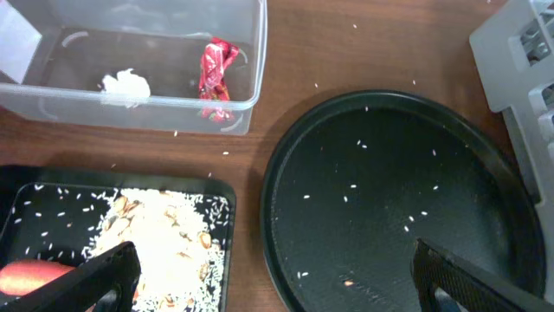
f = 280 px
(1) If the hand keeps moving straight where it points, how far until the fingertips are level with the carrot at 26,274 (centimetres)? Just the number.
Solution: 12.2
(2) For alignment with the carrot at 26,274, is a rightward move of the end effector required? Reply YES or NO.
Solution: NO
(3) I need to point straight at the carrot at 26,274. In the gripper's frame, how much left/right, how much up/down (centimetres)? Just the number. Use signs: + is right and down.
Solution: [-24.5, 15.1]
